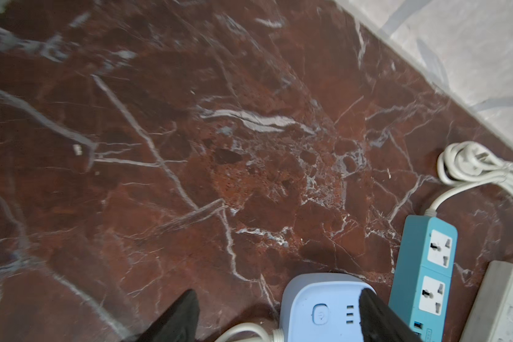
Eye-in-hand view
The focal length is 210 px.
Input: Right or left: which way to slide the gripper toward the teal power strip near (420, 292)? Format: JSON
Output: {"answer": "right"}
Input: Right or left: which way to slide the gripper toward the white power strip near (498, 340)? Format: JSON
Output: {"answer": "right"}
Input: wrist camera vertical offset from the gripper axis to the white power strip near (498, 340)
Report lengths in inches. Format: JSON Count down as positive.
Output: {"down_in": 7.4}
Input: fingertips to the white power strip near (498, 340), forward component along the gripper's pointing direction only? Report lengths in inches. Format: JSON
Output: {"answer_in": 3.2}
